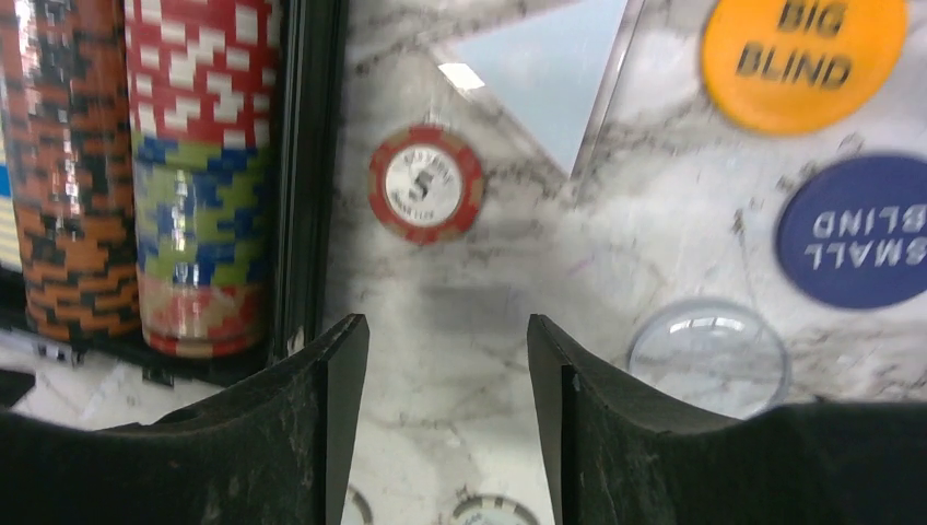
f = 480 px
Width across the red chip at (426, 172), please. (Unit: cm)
about 4.1 centimetres
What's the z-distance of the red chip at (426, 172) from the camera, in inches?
about 6.4 inches
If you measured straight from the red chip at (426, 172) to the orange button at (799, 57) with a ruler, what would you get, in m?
about 0.113 metres
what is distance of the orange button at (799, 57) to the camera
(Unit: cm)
about 12.8 centimetres
